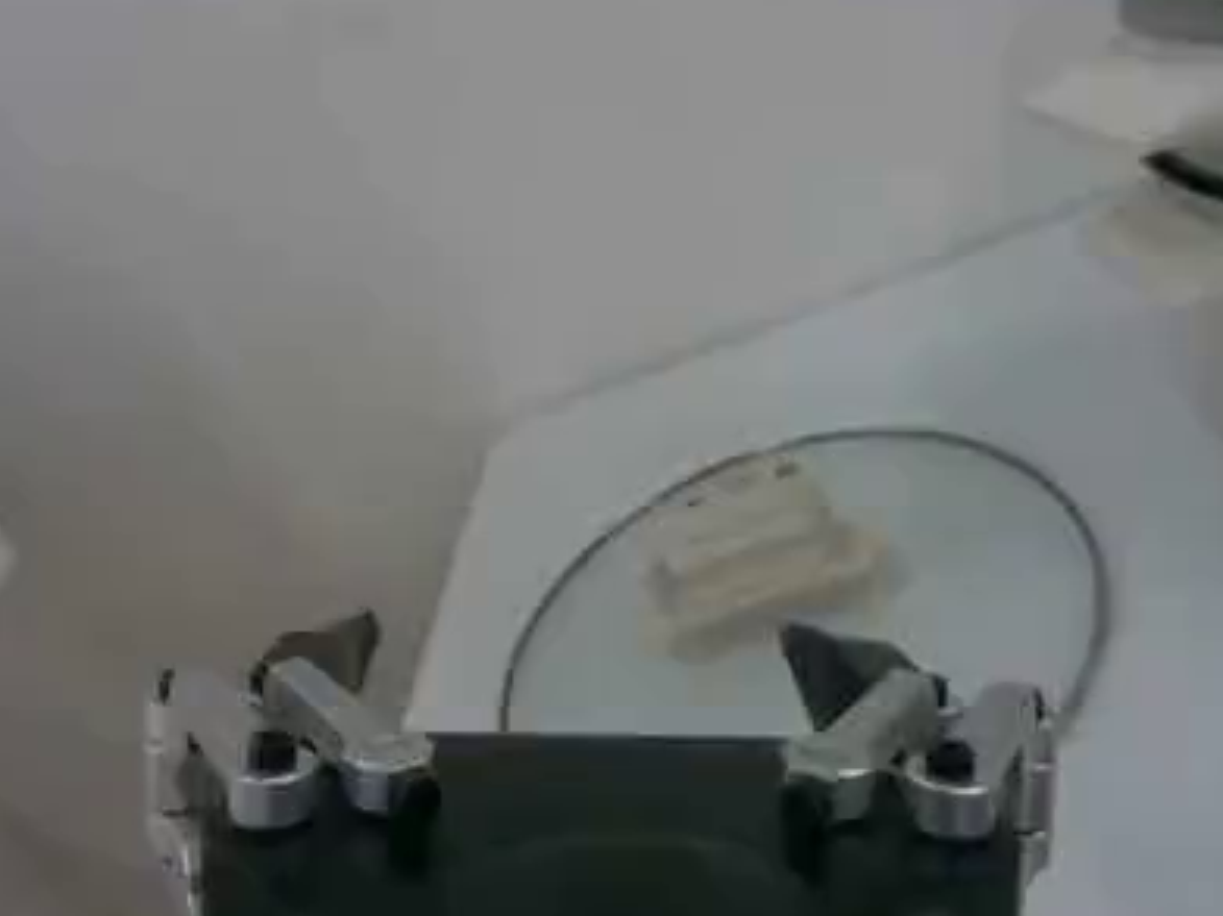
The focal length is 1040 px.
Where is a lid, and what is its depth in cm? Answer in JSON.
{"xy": [980, 586], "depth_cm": 45.4}
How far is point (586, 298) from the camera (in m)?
0.764
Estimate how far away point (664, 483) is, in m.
0.645
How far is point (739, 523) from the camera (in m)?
0.529
